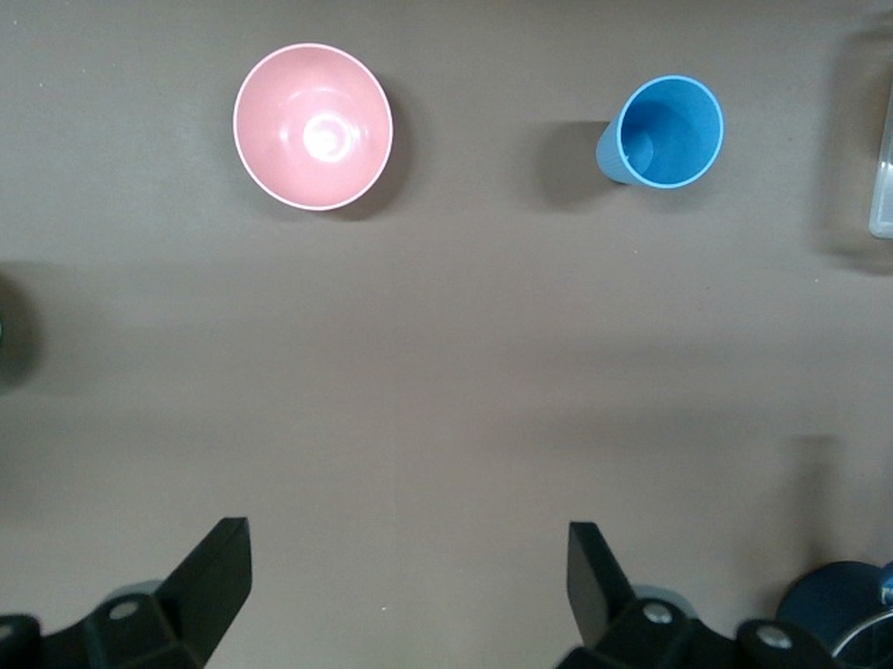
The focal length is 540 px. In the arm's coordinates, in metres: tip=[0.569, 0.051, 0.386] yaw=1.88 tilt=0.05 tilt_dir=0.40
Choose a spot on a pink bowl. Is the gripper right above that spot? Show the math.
Pink bowl: at (311, 119)
Going straight down, the gripper lands at: (433, 334)
Error right in the image ≈ -0.109 m
Error up in the image ≈ 0.205 m
Image right, in the arm's axes = (cos(yaw), sin(yaw)) = (cos(1.88), sin(1.88)) = (-0.304, 0.953)
Image up, in the arm's axes = (-sin(yaw), cos(yaw)) = (-0.953, -0.304)
Move = error right × image right + error up × image up = -0.109 × (-0.304, 0.953) + 0.205 × (-0.953, -0.304) = (-0.162, -0.166) m
New position = tip + move = (0.569, 0.051) + (-0.162, -0.166) = (0.407, -0.115) m
Distance to move = √((-0.162)² + (-0.166)²) = 0.232 m
Lined up (within 0.02 m)? 0.232 ≥ 0.02, so no
